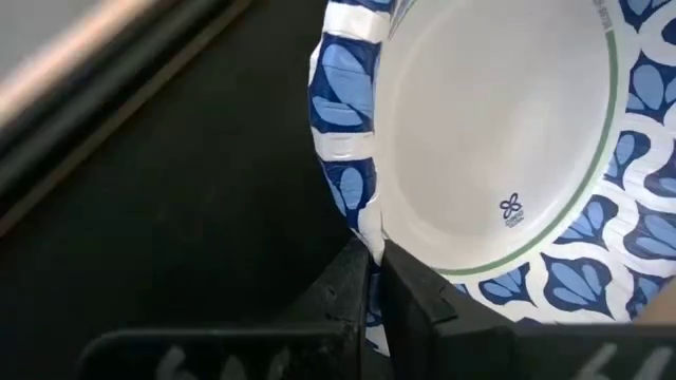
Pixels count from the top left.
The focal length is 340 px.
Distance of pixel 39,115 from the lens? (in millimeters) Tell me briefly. It's roughly 135 millimetres from the lens.
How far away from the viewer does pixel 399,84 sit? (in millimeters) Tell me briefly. It's about 122 millimetres away.
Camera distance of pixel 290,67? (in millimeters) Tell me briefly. About 181 millimetres from the camera.
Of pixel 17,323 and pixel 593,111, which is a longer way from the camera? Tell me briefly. Pixel 593,111 is further.
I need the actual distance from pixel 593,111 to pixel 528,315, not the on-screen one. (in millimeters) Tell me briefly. About 101 millimetres.
